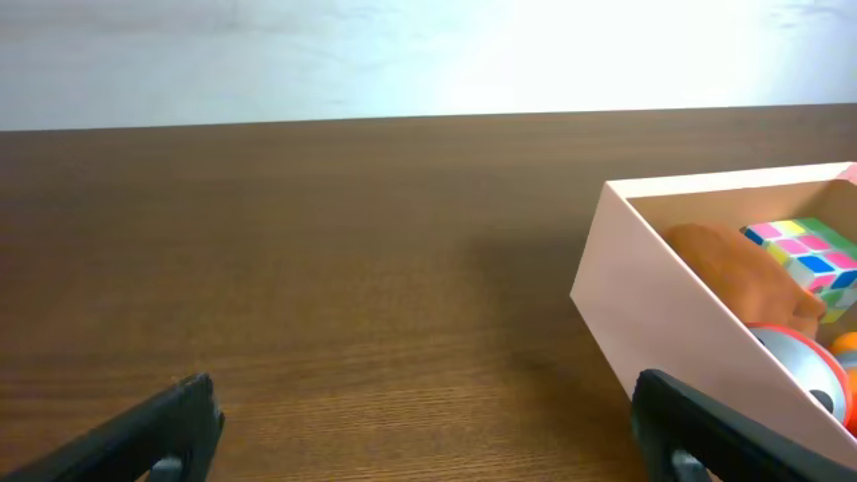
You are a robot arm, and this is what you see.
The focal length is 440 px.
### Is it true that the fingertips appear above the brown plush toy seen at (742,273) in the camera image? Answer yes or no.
no

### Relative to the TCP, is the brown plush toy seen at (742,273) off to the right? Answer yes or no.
yes

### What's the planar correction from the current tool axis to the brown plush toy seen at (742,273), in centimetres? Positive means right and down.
17.1, 4.7

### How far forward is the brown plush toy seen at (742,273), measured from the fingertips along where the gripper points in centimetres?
13.3

